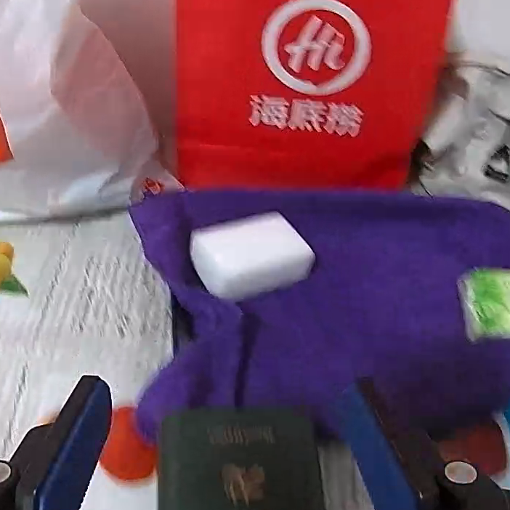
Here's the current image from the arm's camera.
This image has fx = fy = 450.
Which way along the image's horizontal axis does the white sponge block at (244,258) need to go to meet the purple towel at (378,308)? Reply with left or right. Right.
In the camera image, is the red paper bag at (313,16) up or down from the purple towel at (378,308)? Up.
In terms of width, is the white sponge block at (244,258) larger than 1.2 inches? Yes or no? Yes.
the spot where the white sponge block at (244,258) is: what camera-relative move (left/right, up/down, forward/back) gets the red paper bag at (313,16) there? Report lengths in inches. Left by 2.1 inches, down by 7.4 inches, forward by 0.7 inches.
